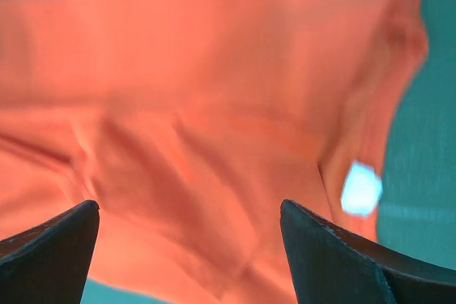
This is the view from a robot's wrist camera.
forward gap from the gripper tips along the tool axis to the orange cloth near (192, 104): 8.6 cm
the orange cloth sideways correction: right 0.1 cm
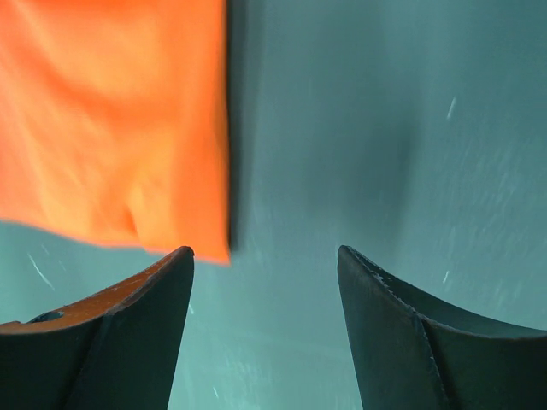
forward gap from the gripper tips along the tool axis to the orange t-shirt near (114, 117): 8.4 cm
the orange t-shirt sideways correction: left 8.8 cm
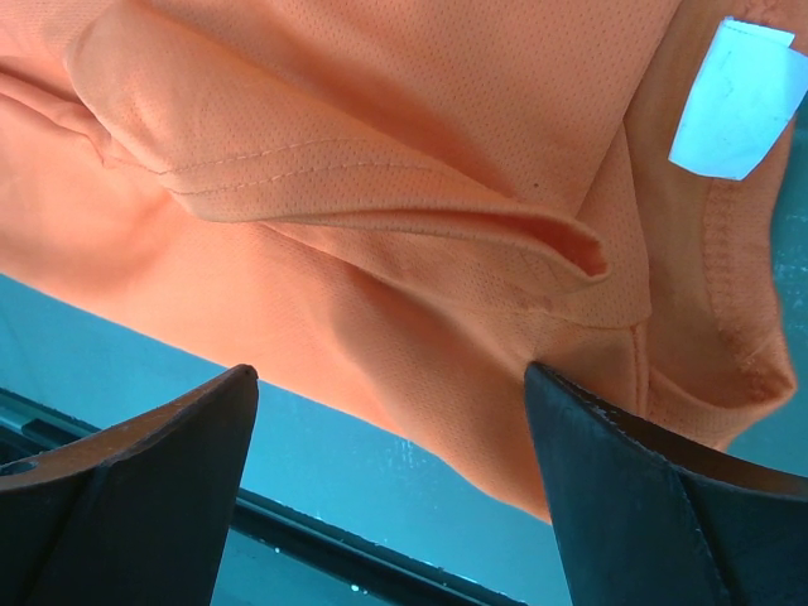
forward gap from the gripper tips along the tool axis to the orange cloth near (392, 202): 0.7 cm
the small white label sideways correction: right 7.0 cm
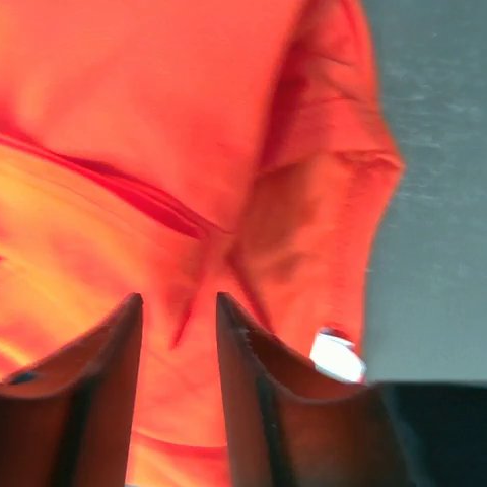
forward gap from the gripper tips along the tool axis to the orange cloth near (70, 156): 3.9 cm
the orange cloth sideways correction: left 4.0 cm
